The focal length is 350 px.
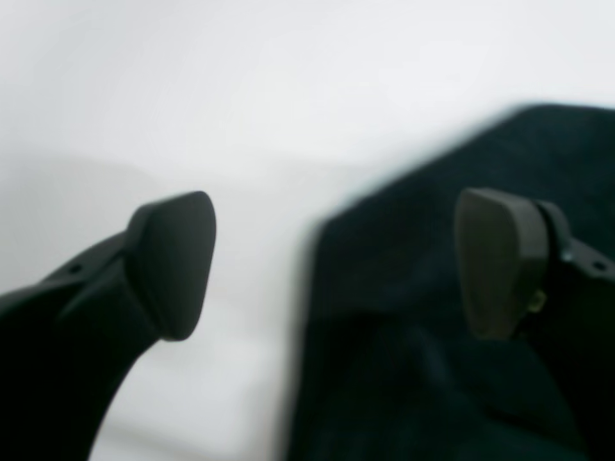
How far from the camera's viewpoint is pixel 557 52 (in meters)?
0.129

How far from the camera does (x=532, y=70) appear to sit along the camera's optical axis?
13.2cm

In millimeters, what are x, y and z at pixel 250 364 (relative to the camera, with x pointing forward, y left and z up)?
(169, 27, -64)

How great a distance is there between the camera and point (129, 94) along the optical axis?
184mm

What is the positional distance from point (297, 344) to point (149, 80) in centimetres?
14.7

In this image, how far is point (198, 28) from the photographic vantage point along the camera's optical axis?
17.4cm

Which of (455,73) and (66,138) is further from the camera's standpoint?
(66,138)

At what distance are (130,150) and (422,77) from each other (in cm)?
14.4

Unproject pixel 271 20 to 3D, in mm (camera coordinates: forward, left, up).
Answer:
(165, 16, 98)

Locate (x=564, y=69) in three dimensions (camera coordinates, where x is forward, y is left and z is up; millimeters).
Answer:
(129, -103, 65)

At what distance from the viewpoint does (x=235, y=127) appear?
6.67 inches

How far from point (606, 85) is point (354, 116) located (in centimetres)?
10.1

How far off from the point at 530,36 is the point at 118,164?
0.647 ft

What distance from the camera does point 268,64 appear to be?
0.542ft

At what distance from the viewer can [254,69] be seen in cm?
16.7

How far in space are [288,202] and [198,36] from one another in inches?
3.62

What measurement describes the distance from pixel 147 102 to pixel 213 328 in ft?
0.380

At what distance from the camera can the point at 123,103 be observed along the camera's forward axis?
0.607 ft

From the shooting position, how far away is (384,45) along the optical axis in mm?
151
